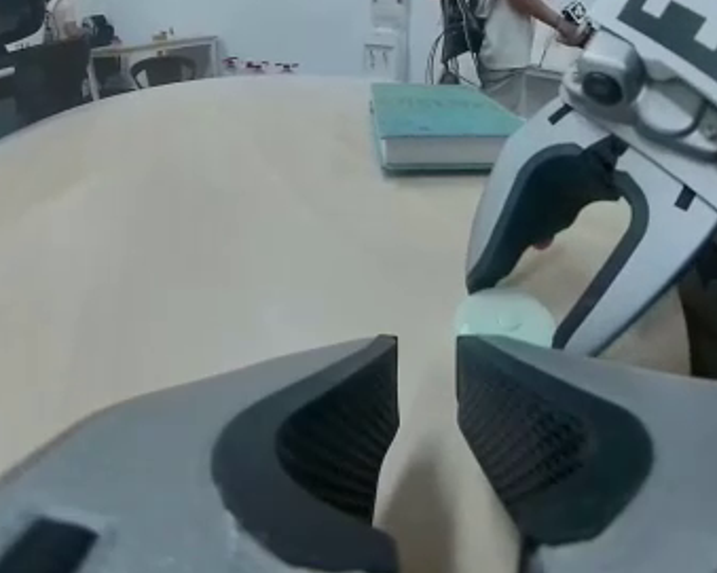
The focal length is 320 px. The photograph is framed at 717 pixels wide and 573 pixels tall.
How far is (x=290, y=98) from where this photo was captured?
514 millimetres

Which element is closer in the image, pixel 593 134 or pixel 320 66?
pixel 593 134

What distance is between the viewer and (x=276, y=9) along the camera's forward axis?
6.745 ft

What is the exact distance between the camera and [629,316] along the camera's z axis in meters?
0.102

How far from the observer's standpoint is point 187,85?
0.634 meters

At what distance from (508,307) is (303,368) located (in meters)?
0.108

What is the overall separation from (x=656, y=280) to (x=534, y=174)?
7.5 centimetres

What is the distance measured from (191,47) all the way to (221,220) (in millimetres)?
3337

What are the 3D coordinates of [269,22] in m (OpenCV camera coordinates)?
(-0.902, -2.190, 2.152)

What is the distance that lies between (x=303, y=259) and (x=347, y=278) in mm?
34

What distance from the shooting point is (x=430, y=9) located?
169.9cm

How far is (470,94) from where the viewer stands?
1.238 ft

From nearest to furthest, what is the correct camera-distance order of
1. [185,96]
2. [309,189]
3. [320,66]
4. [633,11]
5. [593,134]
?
[633,11], [593,134], [309,189], [185,96], [320,66]

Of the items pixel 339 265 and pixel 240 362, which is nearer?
pixel 240 362

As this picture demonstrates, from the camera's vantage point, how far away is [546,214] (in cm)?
15.3

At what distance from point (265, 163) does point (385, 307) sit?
8.73 inches

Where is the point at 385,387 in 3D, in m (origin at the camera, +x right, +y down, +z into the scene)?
(0.009, 0.036, 0.116)

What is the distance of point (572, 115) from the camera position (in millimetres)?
114

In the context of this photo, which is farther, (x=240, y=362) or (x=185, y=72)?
(x=185, y=72)

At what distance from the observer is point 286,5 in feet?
6.591

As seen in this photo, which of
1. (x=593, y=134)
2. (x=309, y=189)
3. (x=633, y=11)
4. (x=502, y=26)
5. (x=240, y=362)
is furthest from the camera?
(x=502, y=26)

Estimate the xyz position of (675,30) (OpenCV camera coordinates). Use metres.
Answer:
(0.112, -0.082, 0.052)

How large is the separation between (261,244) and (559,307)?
198 millimetres
